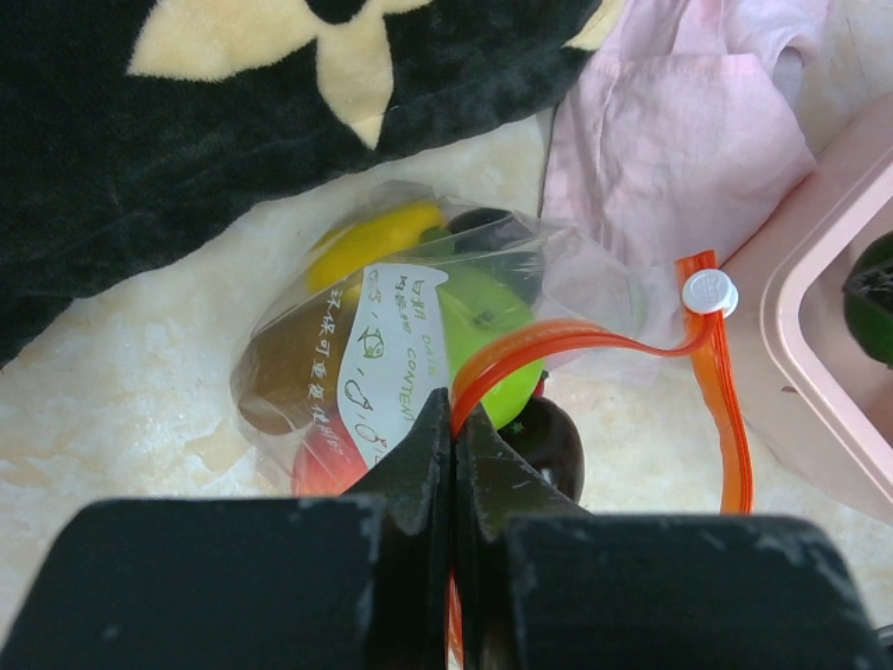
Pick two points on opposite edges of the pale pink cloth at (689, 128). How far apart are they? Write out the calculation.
True size ≈ 14.8 cm
Opposite edges: (557, 116), (804, 140)
Size in the image = √((804 - 557)² + (140 - 116)²) = 248 px
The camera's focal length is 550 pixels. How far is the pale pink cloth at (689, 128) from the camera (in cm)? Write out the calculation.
Distance = focal length × true size / size in the image = 550 × 14.8 / 248 = 32.8 cm
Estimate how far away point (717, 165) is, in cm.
31.8
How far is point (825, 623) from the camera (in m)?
0.030
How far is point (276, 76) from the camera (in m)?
0.229
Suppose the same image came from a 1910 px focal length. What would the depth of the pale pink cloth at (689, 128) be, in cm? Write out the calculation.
Distance = focal length × true size / size in the image = 1910 × 14.8 / 248 = 114.0 cm
